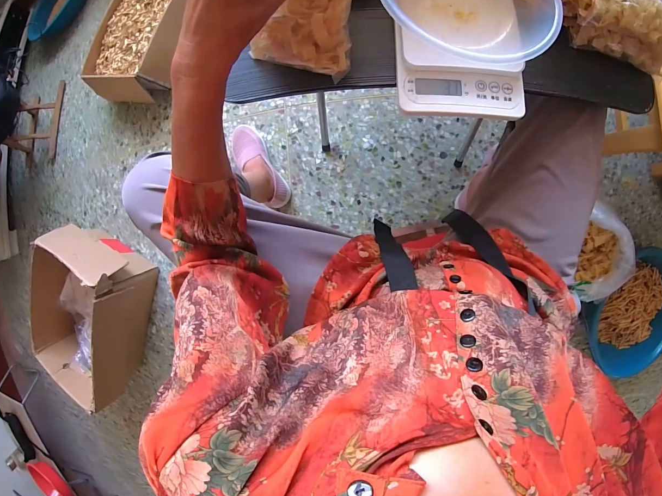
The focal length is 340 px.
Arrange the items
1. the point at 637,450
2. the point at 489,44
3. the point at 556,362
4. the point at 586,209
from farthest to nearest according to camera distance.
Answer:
the point at 586,209
the point at 489,44
the point at 556,362
the point at 637,450

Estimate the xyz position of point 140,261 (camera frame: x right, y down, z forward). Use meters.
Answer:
(-0.544, 0.028, 0.834)

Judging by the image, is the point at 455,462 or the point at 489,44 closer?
the point at 455,462

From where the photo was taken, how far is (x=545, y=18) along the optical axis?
8.37 inches

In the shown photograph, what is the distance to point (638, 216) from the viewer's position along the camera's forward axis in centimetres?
75.6

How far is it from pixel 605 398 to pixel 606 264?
0.708 m

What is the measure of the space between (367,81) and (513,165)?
0.777 ft

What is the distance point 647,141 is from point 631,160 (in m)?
0.511

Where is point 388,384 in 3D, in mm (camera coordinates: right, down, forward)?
(37, 92, 210)

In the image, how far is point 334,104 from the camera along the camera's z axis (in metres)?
0.822

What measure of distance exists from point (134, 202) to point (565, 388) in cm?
49.6

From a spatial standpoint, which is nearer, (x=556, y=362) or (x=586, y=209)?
(x=556, y=362)

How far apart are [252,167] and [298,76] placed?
469 millimetres

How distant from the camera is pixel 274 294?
13.03 inches

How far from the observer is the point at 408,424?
16.5cm

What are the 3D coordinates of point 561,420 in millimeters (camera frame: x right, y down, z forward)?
(146, 113, 157)

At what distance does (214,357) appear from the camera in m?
0.225

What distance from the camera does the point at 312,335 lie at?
321 mm

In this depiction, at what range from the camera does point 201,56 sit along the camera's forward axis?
0.606ft

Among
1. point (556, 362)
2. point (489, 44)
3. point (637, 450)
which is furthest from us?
point (489, 44)

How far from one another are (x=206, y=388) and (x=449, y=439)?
0.158 meters

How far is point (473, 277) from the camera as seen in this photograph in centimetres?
33.8

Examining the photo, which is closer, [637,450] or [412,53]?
[637,450]
